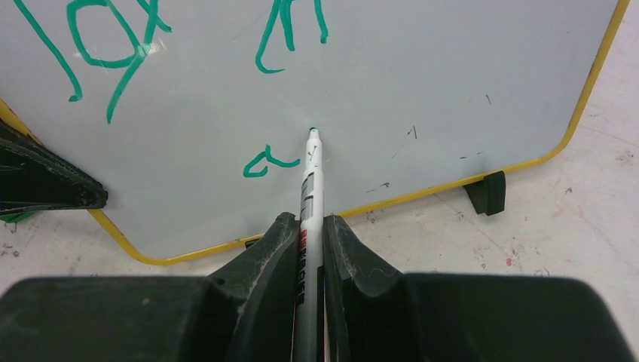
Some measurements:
What depth would a depth sensor at the camera report for pixel <402, 182>?
=> Approx. 0.212 meters.
What depth would a depth sensor at the camera report for pixel <407, 300>?
=> Approx. 0.031 meters.
What depth would a depth sensor at the camera report for pixel <356, 72>?
=> Approx. 0.159 meters.
What depth would a depth sensor at the camera report for pixel <77, 139>?
=> Approx. 0.151 meters.
What depth would a depth sensor at the camera report for pixel <350, 181>?
=> Approx. 0.204 meters.
What depth would a depth sensor at the camera report for pixel <532, 253>?
=> Approx. 0.227 meters.
what's the real distance pixel <356, 72> to pixel <402, 182>
=> Approx. 0.084 meters.
Depth reading at pixel <337, 172>?
=> Approx. 0.198 meters.
